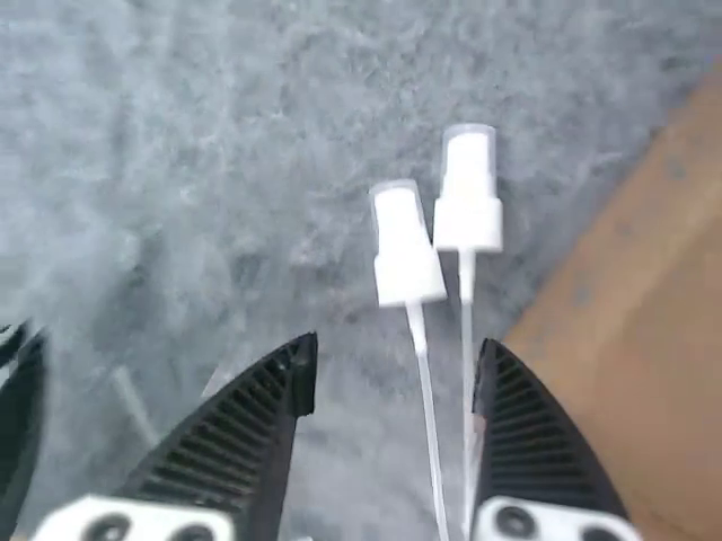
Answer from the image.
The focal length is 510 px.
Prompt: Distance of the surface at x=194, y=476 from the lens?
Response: about 9 cm

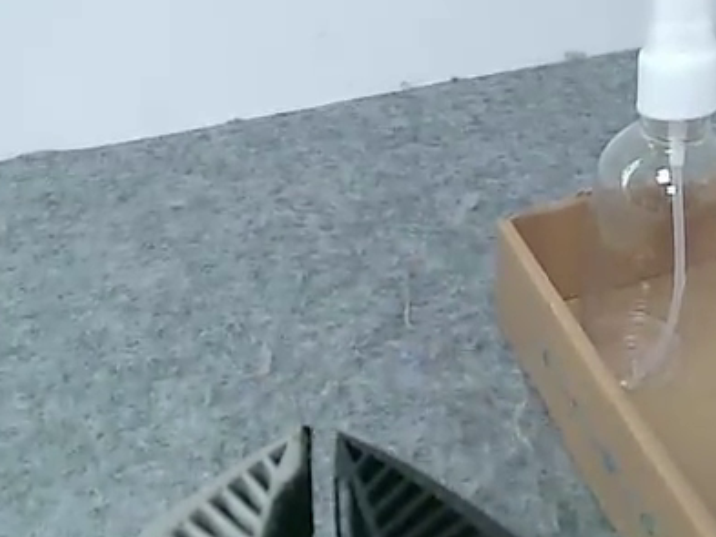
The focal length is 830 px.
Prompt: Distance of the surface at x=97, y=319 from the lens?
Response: about 30 cm

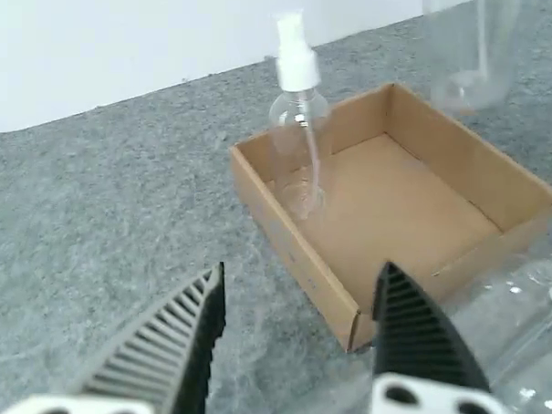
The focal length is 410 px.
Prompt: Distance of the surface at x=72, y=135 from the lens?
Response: about 39 cm

